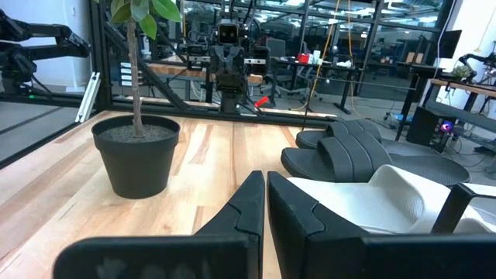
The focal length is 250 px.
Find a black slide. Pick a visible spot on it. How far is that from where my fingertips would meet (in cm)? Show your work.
Where the fingertips would meet: pixel (271, 181), depth ≈ 10.9 cm
Black slide: pixel (349, 156), depth ≈ 36.8 cm
Forward = object depth − fingertip depth = 36.8 − 10.9 = 25.9 cm
Right of the fingertips ≈ 13.9 cm
Down from the fingertips ≈ 0.8 cm
Distance = √(forward² + right² + down²) = √(25.9² + 13.9² + 0.8²) = 29.4 cm
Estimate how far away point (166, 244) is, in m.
0.035
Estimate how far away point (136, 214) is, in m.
0.341
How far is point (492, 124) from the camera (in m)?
2.654
